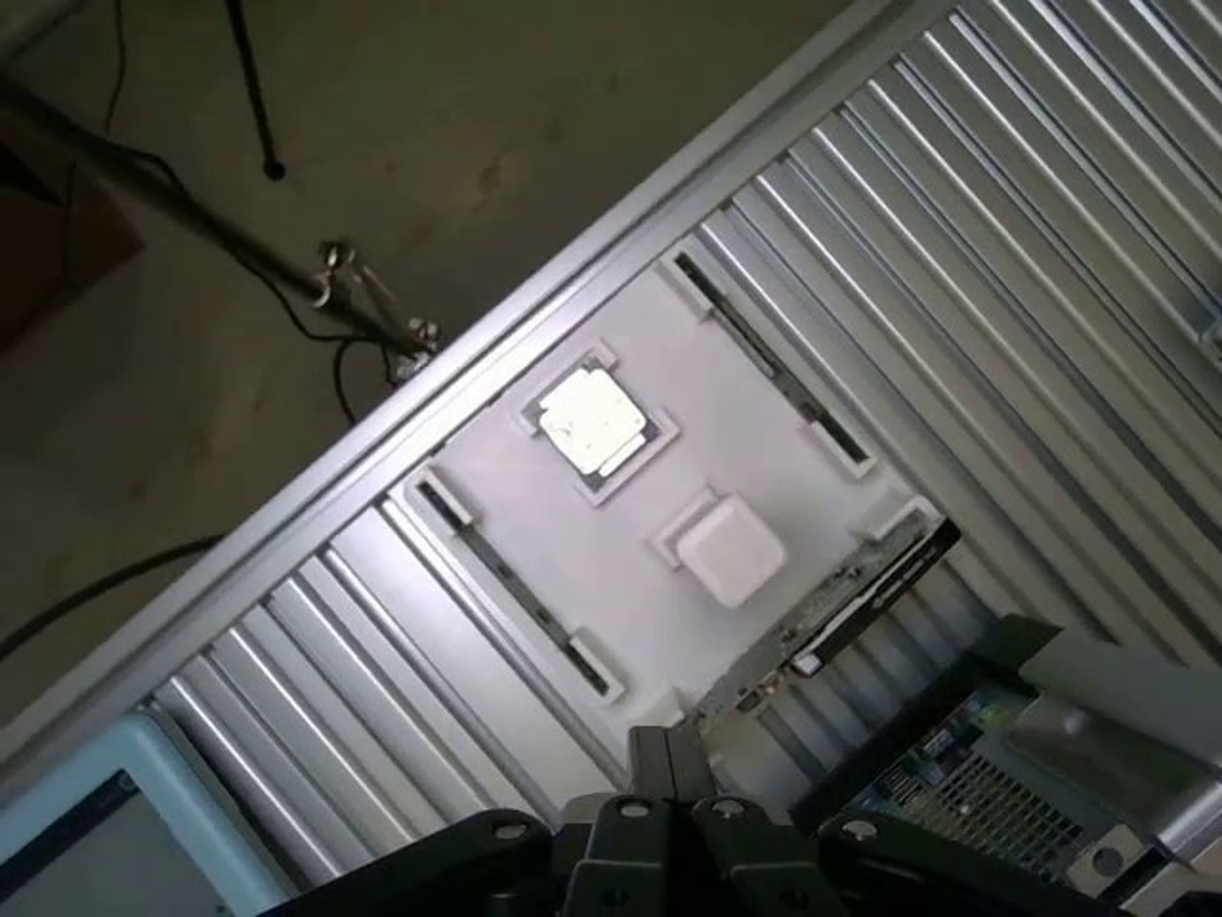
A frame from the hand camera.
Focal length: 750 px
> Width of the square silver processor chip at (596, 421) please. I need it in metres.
I'd put it at 0.053 metres.
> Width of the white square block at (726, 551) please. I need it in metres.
I'd put it at 0.027 metres.
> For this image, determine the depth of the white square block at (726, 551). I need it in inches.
Looks like 9.4 inches.
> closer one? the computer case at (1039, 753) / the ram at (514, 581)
The nearer one is the computer case.
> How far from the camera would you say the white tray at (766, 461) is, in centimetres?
Its depth is about 38.3 centimetres.
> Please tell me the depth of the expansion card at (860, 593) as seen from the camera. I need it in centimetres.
The expansion card at (860, 593) sits about 30.8 centimetres away.
